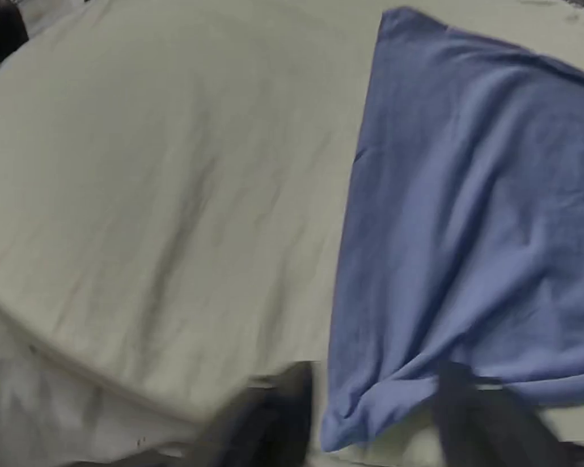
> Tell me how far it is between the spot at (172, 155) and the spot at (381, 221). Give it in millimetres. A rough figure will do.
around 180 millimeters
> Of the two, the spot at (370, 42) and the spot at (131, 339), which one is farther back?
the spot at (370, 42)
> Relative to the camera, is the spot at (308, 156) nearer than the spot at (376, 382)? True or false?
false
> how far away is the spot at (280, 54) from the camera in this shot
Give it in millimetres. A rough figure will do.
around 333 millimeters
> whether the spot at (172, 155) is farther from the viewer than the spot at (381, 221)
True or false?
true
